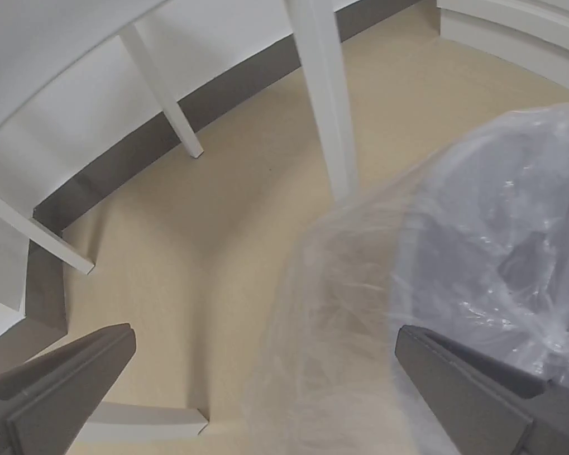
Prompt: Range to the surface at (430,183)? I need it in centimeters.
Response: 14.3

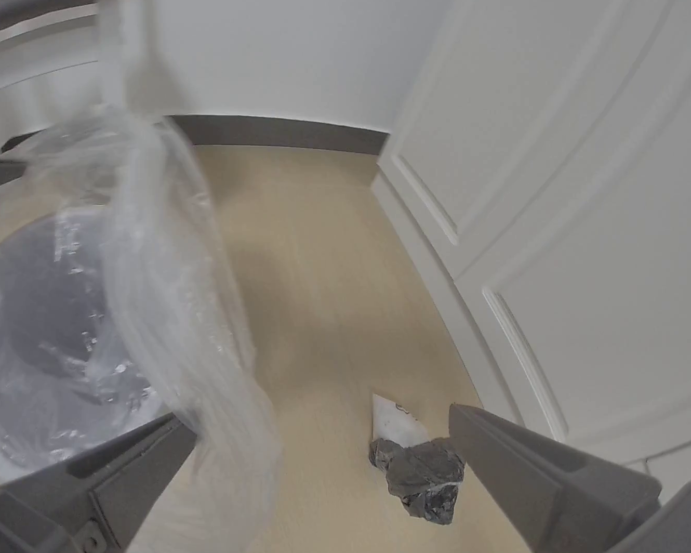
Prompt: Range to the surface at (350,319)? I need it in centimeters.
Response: 49.6

